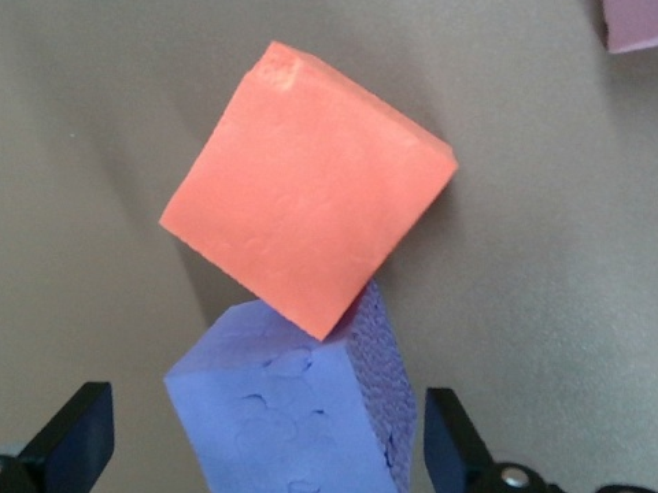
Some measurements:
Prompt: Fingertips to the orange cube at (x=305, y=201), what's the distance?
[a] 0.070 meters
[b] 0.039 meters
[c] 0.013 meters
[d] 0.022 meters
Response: [a] 0.070 meters

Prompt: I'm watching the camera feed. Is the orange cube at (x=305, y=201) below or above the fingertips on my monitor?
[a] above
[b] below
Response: [a] above

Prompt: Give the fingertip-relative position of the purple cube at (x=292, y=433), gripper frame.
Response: right 0.007 meters, down 0.003 meters, back 0.006 meters

